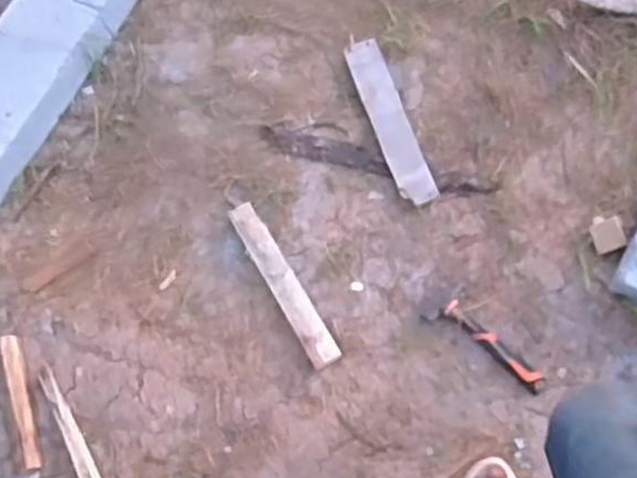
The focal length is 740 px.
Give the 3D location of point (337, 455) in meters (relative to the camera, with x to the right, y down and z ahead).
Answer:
(0.042, 0.415, 1.448)

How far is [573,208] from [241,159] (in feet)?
2.361

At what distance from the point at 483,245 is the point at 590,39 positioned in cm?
53.1

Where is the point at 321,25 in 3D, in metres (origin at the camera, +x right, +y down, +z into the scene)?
(0.012, -0.496, 1.702)

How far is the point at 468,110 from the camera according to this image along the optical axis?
158.5 cm

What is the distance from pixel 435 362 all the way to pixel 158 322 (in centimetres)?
57.6

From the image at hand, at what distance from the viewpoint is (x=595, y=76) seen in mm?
1526

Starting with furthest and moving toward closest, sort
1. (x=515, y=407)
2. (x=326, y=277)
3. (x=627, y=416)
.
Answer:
(x=326, y=277)
(x=515, y=407)
(x=627, y=416)

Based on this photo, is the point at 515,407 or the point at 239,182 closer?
the point at 515,407

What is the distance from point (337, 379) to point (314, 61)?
2.316ft

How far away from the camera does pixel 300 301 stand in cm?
149.9

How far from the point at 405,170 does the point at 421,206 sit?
85 mm

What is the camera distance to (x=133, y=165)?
1.697 m

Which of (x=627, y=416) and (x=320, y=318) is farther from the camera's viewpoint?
(x=320, y=318)

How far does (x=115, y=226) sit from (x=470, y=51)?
871mm

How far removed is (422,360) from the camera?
146.6cm

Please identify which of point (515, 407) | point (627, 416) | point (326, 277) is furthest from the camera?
point (326, 277)

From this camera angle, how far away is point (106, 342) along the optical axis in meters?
1.589

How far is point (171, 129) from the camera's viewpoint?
5.556 ft

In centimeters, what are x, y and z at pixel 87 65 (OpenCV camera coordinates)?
(-51.7, -39.9, 174.8)

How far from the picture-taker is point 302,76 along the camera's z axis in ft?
5.459

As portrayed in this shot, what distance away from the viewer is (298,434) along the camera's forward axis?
1.475m
